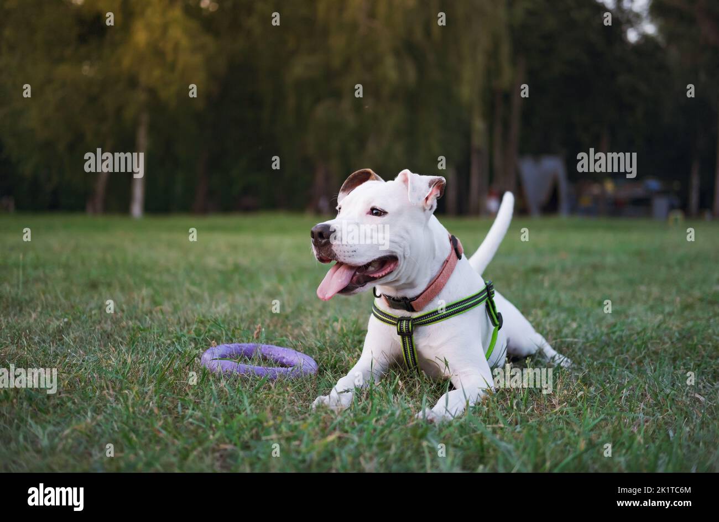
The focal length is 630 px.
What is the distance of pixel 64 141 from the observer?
62.7 feet

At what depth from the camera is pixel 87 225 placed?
48.2 feet

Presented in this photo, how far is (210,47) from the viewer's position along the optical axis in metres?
18.3

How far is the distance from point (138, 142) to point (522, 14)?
1538 centimetres

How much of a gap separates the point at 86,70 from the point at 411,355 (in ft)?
62.5

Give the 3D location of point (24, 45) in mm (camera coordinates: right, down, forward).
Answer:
(-9278, -5974, 17391)

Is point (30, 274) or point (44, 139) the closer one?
point (30, 274)

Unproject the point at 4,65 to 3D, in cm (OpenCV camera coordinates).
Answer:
(-983, -542, 1742)

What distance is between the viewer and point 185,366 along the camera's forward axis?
3.04m

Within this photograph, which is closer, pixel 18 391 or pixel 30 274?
pixel 18 391

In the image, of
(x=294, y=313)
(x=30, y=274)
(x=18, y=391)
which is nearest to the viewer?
(x=18, y=391)

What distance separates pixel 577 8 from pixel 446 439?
2757cm

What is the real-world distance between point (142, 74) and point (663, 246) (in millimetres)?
13675

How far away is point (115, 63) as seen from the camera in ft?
58.6

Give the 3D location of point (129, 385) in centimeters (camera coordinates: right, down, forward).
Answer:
(-100, 54, 275)

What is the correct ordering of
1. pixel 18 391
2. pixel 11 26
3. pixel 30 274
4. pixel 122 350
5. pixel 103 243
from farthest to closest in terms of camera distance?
pixel 11 26 → pixel 103 243 → pixel 30 274 → pixel 122 350 → pixel 18 391

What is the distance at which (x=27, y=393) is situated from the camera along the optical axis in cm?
261

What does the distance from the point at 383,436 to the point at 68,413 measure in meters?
1.24

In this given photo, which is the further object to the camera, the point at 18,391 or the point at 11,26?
the point at 11,26

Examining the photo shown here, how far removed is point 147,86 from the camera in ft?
59.6

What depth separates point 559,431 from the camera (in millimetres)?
2373

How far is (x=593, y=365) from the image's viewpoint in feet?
11.5

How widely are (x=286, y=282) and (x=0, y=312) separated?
2664 millimetres
